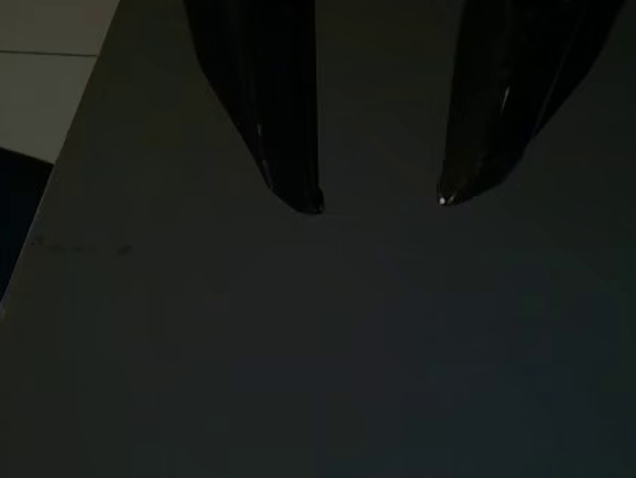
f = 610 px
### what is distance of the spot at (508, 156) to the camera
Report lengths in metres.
roughly 0.094 metres

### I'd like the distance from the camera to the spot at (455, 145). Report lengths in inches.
roughly 3.7 inches

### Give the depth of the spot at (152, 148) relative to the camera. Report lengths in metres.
roughly 0.263 metres

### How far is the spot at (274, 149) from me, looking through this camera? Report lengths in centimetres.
roughly 8.5 centimetres

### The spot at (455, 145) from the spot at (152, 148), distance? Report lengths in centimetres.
roughly 19.4 centimetres

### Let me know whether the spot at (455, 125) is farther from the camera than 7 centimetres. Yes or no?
yes

